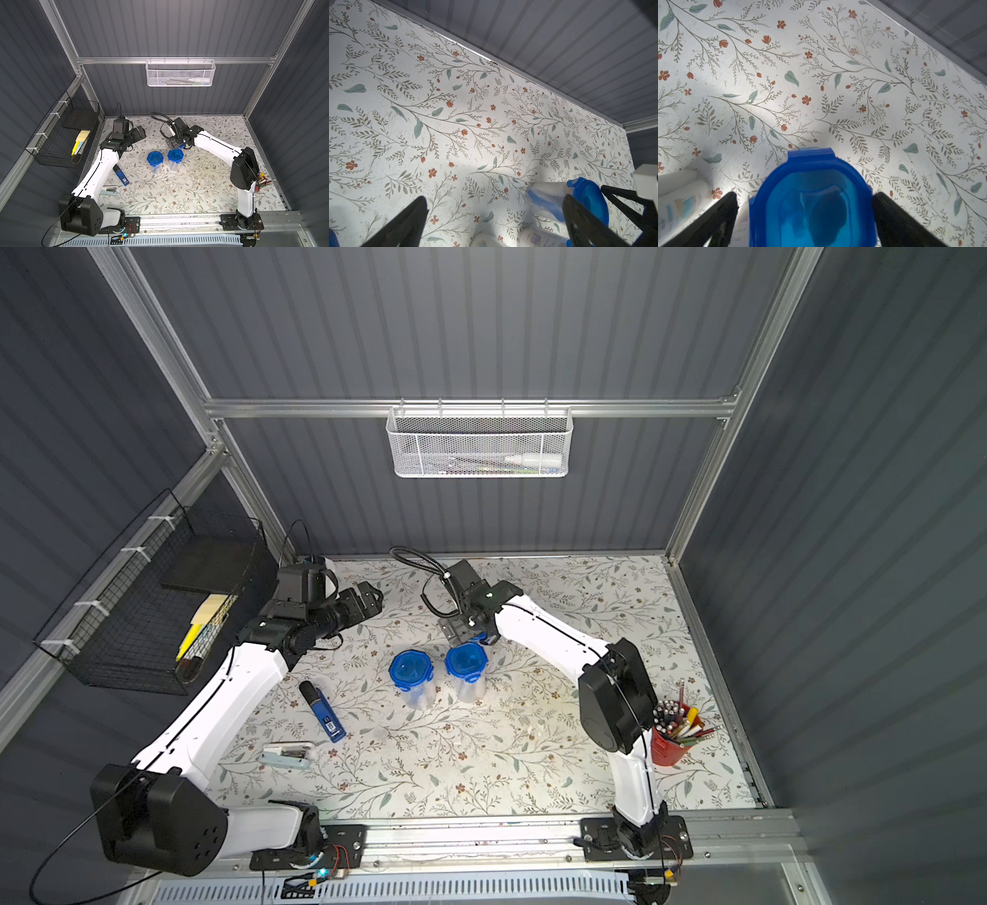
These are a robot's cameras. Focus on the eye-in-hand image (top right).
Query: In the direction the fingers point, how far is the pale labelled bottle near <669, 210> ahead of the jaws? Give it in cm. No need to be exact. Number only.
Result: 2
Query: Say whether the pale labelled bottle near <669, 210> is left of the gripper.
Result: yes
